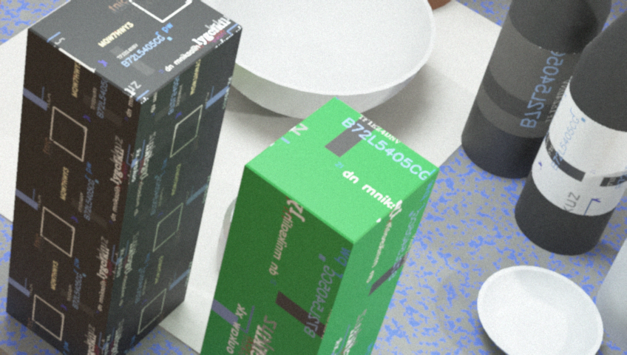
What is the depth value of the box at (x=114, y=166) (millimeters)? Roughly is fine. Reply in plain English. That's 708 mm.
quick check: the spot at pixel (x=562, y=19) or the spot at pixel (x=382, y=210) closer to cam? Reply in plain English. The spot at pixel (x=382, y=210) sits closer.
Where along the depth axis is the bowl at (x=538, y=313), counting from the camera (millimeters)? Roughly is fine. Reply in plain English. Somewhere near 920 mm.
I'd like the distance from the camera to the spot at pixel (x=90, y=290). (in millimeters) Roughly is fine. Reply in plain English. About 779 mm from the camera.
